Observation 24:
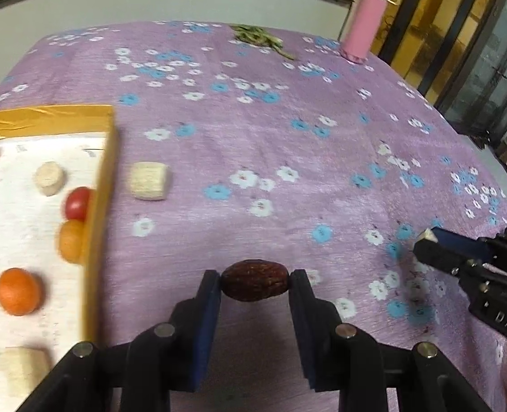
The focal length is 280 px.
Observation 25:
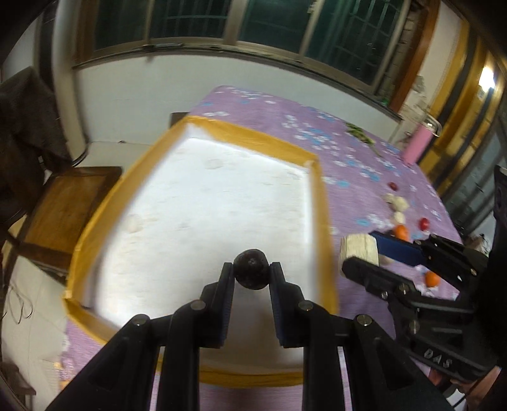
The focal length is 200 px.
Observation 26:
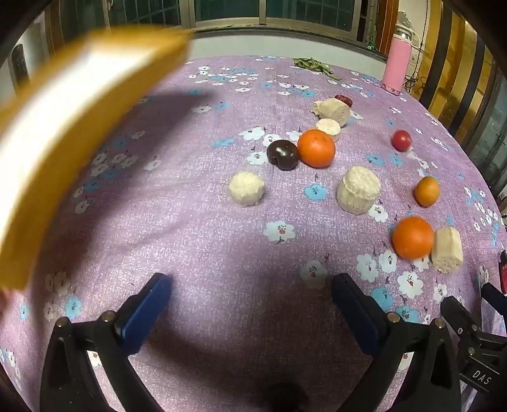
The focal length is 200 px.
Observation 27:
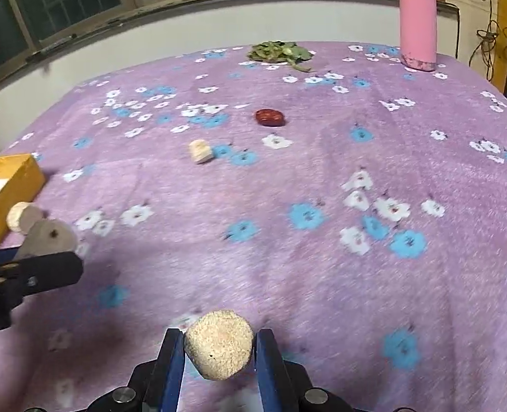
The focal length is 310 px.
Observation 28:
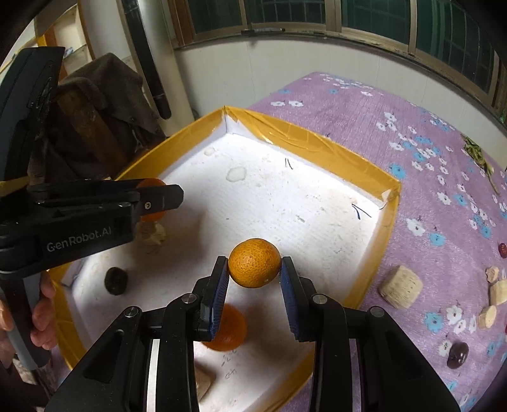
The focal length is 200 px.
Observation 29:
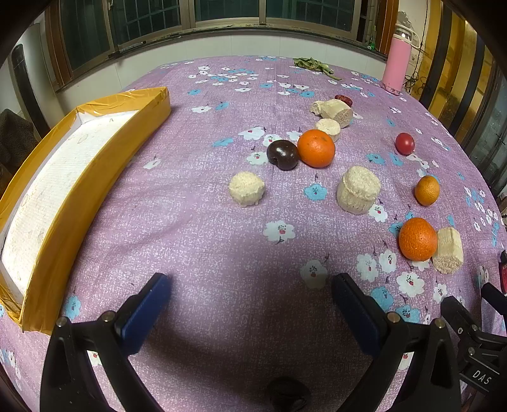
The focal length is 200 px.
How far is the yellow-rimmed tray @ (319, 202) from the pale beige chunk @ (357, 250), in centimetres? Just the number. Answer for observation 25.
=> 11.9
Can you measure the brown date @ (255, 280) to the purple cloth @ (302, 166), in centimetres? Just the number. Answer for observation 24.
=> 19.6
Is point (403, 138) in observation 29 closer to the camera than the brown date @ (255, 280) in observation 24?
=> No
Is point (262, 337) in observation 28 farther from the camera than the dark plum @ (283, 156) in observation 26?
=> No
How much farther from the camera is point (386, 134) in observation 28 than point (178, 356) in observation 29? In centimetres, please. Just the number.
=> 15.9
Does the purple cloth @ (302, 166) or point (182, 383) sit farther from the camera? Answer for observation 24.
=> purple cloth @ (302, 166)
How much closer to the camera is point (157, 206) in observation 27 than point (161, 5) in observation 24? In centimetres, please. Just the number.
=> 68.9
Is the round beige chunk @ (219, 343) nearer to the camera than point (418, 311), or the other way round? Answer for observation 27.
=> round beige chunk @ (219, 343)
